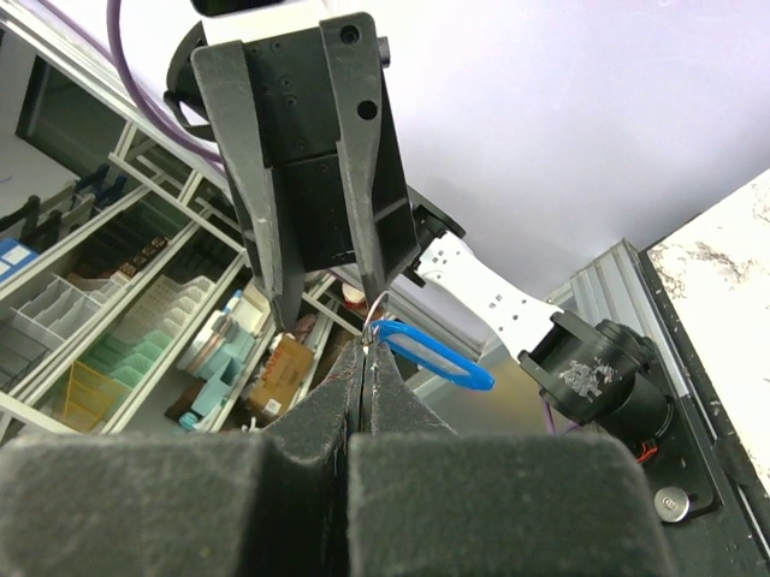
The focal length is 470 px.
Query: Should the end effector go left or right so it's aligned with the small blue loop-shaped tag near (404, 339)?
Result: right
